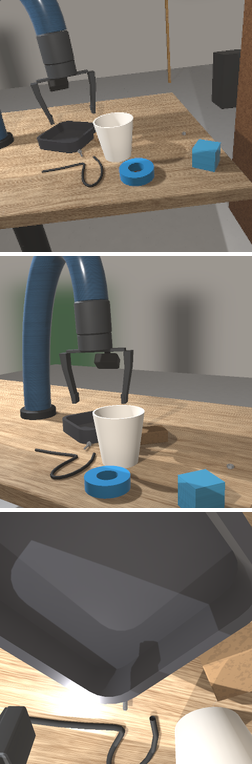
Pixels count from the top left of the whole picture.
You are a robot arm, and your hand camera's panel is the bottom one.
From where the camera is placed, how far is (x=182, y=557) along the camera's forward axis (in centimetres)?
13.1

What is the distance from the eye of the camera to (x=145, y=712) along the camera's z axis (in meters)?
0.21

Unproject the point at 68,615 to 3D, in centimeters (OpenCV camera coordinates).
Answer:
(-3.6, -1.4, 15.1)

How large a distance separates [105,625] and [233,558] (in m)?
0.08

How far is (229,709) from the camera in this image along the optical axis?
0.21 m

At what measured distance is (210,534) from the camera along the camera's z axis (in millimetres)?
124

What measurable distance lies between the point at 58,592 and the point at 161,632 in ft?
0.23

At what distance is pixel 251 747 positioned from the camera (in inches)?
7.03

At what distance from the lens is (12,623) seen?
141 mm

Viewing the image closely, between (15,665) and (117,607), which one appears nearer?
(117,607)

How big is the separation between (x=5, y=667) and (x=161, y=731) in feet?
0.50

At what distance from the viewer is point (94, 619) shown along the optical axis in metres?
0.15

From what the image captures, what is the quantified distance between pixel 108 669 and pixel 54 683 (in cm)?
4.8

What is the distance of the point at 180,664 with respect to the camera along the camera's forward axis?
0.467 ft

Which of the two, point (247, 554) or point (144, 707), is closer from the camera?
point (247, 554)

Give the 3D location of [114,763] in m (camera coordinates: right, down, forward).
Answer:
(-0.013, 0.138, 0.266)
